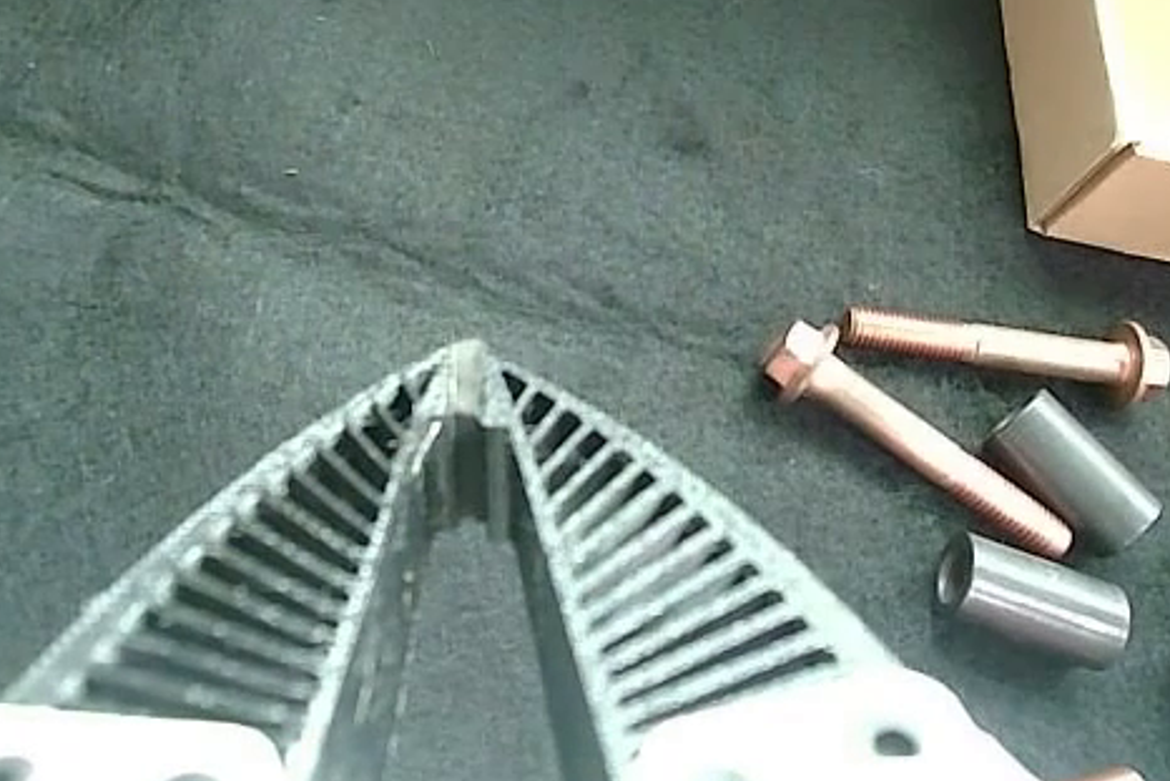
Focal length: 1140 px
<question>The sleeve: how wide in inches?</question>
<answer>0.7 in</answer>
